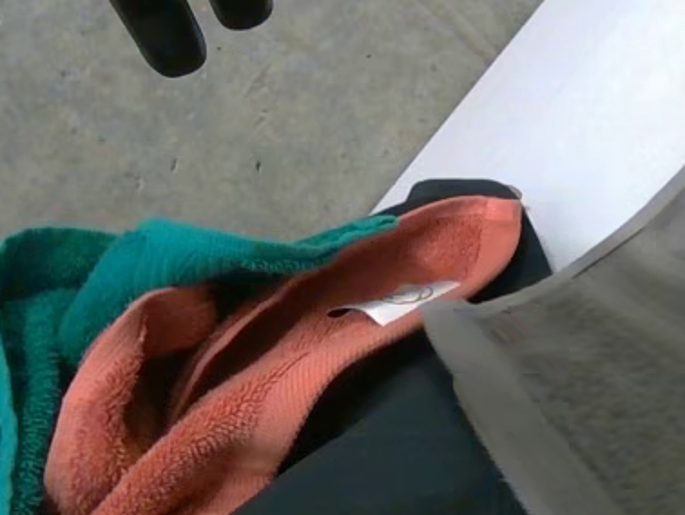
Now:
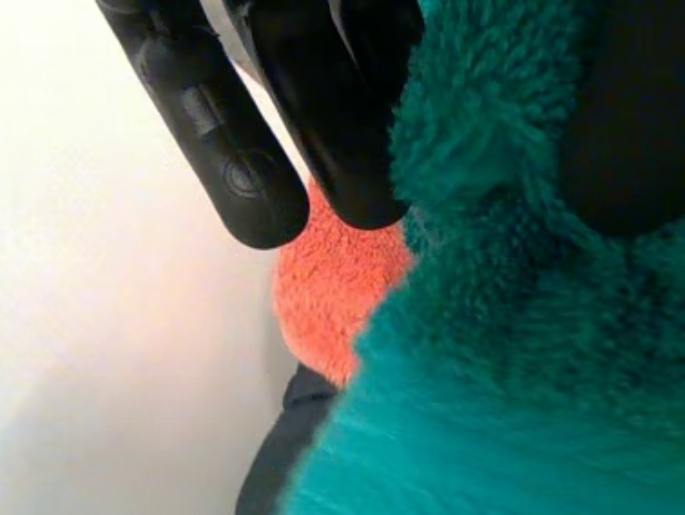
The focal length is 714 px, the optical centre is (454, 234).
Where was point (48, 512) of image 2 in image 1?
out of view
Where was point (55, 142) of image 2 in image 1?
out of view
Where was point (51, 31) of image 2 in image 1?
out of view
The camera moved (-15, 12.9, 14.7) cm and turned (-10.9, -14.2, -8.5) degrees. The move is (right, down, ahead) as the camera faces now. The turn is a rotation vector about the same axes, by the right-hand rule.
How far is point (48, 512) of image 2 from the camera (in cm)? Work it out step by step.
Match in image 1: out of view, so can't triangulate
Depth by eye: about 40.1 cm
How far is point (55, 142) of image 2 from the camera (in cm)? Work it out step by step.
Match in image 1: out of view, so can't triangulate
Depth by eye: about 42.4 cm
